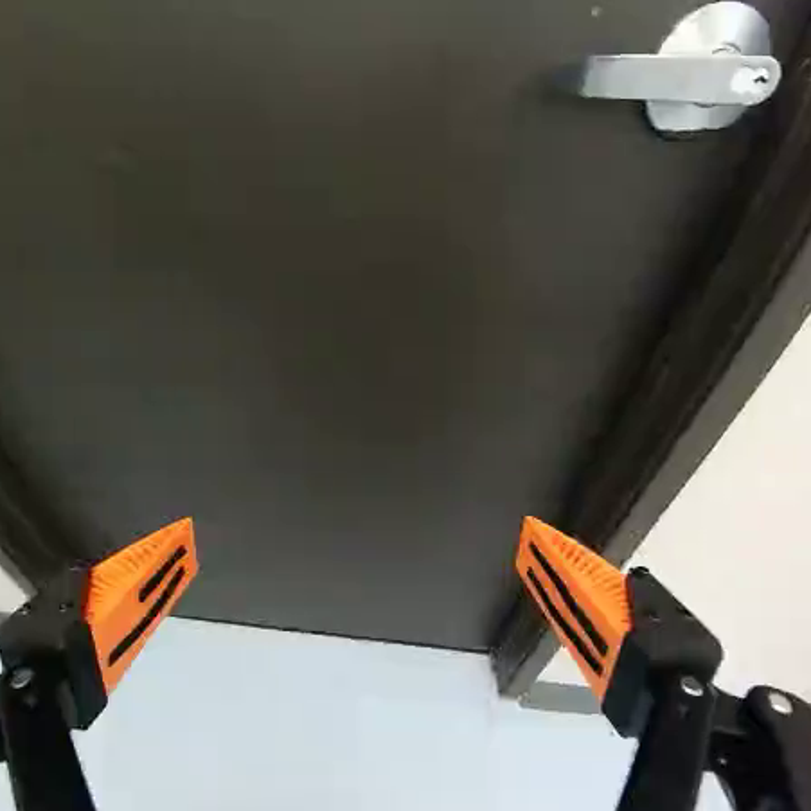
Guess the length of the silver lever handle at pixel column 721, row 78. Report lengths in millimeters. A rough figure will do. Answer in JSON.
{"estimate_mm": 129}
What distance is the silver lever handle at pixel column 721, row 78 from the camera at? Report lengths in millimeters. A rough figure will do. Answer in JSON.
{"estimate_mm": 276}
